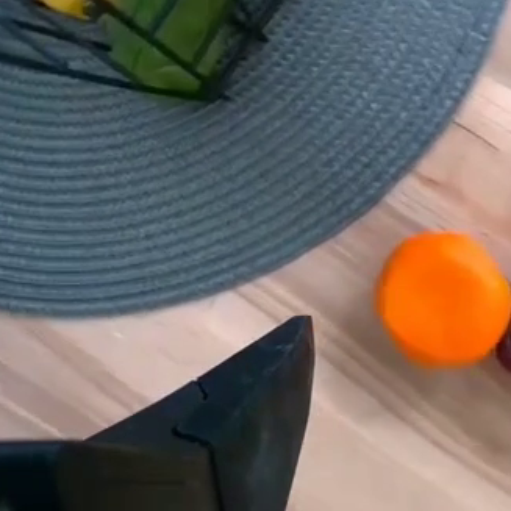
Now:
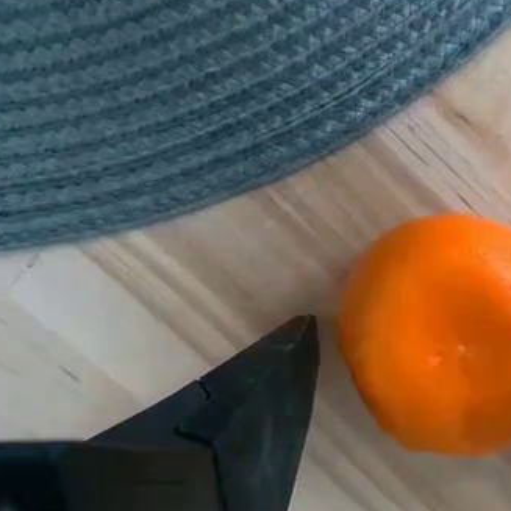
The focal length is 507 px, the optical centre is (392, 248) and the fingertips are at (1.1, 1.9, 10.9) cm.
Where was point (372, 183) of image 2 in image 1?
[386, 227]
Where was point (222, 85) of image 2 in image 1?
[298, 190]
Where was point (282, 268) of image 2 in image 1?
[345, 285]
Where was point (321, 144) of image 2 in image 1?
[354, 211]
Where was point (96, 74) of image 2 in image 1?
[234, 198]
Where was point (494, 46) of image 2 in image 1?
[442, 138]
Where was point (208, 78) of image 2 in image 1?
[292, 188]
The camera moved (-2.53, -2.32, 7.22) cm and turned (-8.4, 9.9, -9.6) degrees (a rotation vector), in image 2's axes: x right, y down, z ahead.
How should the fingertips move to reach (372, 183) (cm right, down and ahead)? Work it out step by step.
Same point in image 1: (386, 227)
Lens distortion: small
With the camera's turn undone = (386, 227) rotated by (8.4, -9.9, 9.6) degrees = (307, 142)
Disparity in x = 307 - 372 = -65 px
Pixels from centre = 307 - 392 = -85 px
Depth = (focal length * move right - pixels from centre * move ahead) / disparity = (507 * (-2.53) - (-85) * 7.22) / (-65) = (-1282.71 - (-613.7)) / (-65) = -669.01 / (-65) = 10.3 cm
Right of the camera = (x - centre x) * depth / focal length = (372 - 392) * 10.3 / 507 = -0.4 cm
Down from the camera = (y - centre y) * depth / focal length = (183 - 248) * 10.3 / 507 = -1.3 cm
From the fingertips = (right, down, depth) - fingertips = (-0.4, -1.3, 10.3) - (1.1, 1.9, 10.9) = (-1.5, -3.2, -0.6) cm
Would closing now pinch that exact spot? no
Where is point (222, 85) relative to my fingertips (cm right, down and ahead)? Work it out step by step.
Same point in image 1: (298, 190)
Lens distortion: small
With the camera's turn undone = (298, 190) rotated by (8.4, -9.9, 9.6) degrees = (218, 84)
Disparity in x = 218 - 222 = -4 px, too small to triangulate
Estimated depth: about 10.1 cm
Right of the camera = (x - centre x) * depth / focal length = (222 - 392) * 10.1 / 507 = -3.4 cm
Down from the camera = (y - centre y) * depth / focal length = (85 - 248) * 10.1 / 507 = -3.2 cm
From the fingertips = (right, down, depth) - fingertips = (-3.4, -3.2, 10.1) - (1.1, 1.9, 10.9) = (-4.5, -5.1, -0.8) cm
Would closing now pinch that exact spot? no
